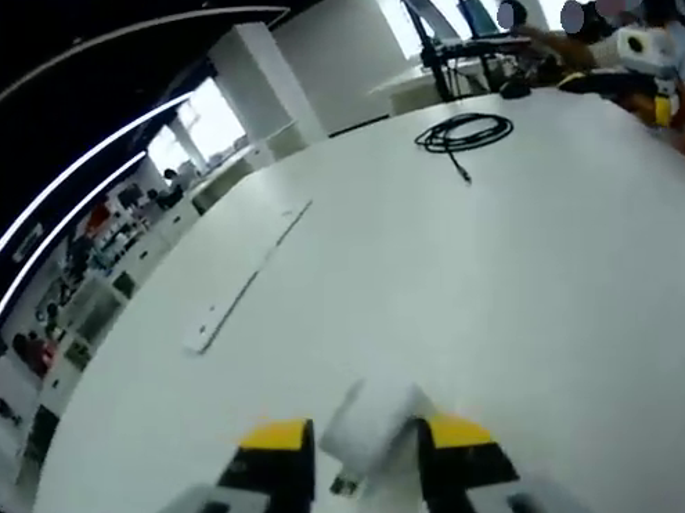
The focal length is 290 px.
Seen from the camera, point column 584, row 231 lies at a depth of 6.5 in.
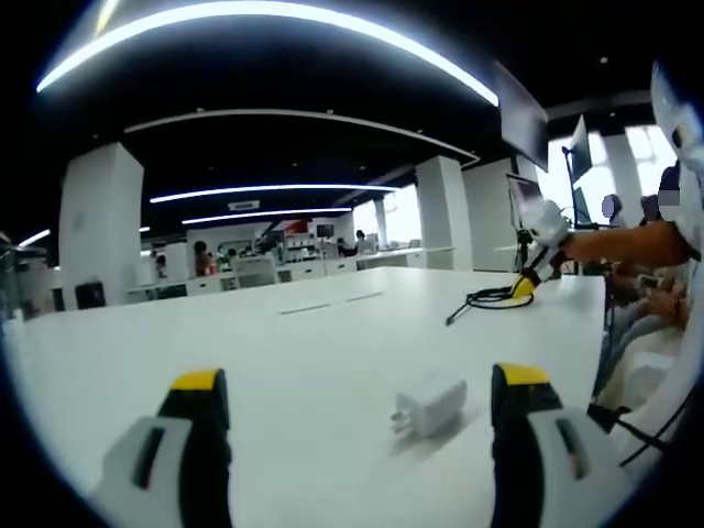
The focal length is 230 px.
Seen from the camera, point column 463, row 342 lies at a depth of 11.0 in.
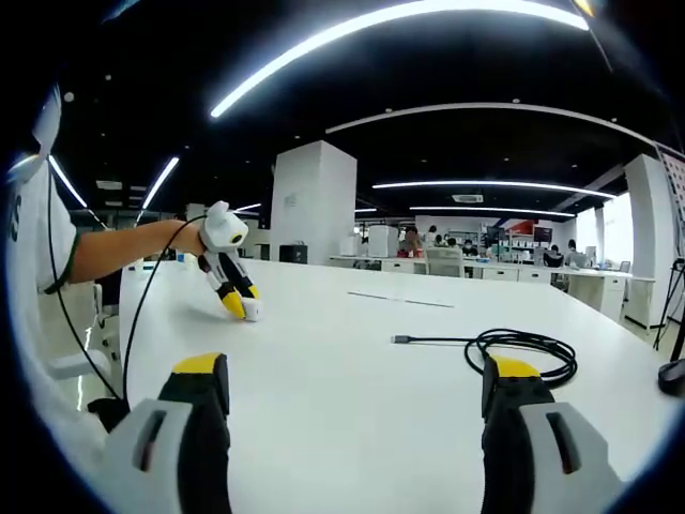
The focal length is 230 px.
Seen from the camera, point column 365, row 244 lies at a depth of 123.5 in.
